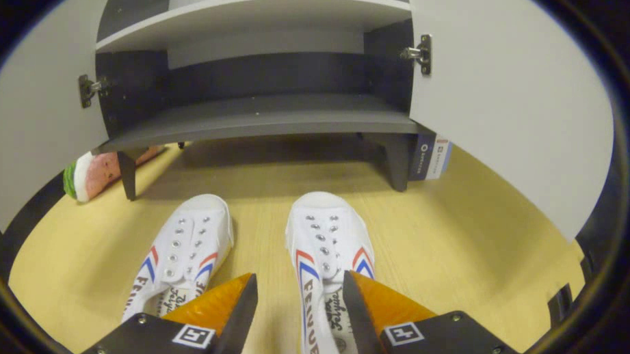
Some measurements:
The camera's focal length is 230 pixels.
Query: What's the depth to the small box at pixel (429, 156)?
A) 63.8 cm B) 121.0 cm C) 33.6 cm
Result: C) 33.6 cm
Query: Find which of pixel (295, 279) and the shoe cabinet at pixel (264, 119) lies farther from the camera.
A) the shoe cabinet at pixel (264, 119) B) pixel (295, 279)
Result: A) the shoe cabinet at pixel (264, 119)
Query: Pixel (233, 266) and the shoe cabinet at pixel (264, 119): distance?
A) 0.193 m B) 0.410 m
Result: A) 0.193 m
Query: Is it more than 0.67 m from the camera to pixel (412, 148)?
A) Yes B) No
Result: B) No
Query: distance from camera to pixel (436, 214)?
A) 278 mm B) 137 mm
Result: A) 278 mm
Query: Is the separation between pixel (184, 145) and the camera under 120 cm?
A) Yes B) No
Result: A) Yes
